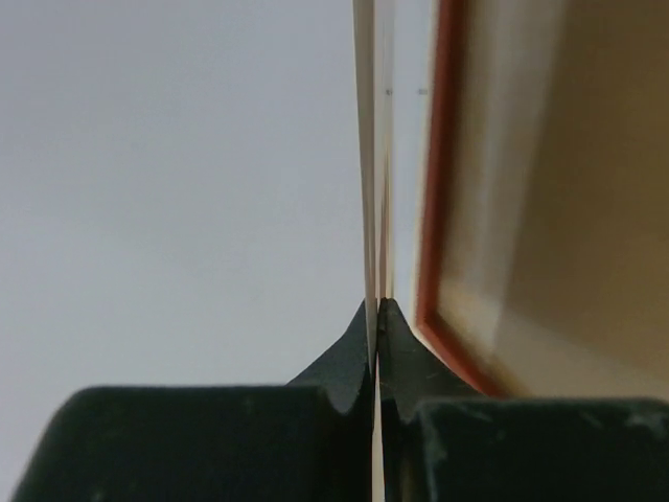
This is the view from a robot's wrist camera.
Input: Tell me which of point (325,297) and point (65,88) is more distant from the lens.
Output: For point (325,297) versus point (65,88), the deeper object is point (325,297).
